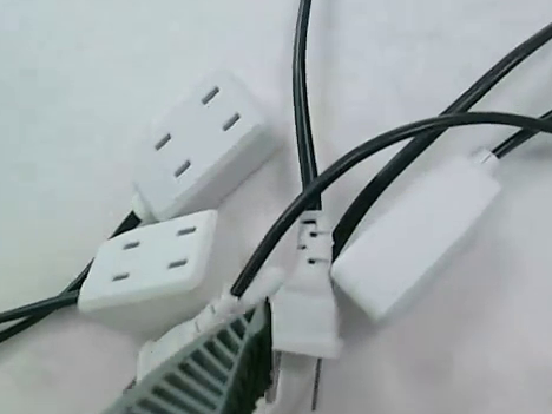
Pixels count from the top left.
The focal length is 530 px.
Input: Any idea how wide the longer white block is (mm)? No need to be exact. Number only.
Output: 20
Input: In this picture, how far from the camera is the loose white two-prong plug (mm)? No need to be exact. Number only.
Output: 148
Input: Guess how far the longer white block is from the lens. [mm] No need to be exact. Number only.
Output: 144
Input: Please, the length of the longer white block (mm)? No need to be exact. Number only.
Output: 60
